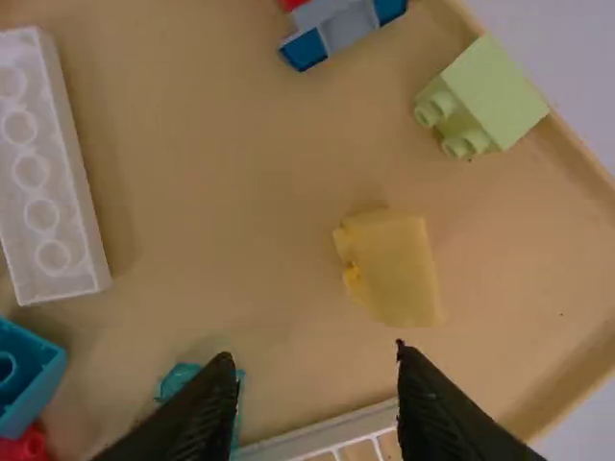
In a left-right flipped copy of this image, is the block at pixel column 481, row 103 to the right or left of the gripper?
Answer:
Left.
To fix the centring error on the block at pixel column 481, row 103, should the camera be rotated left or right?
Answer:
Right.
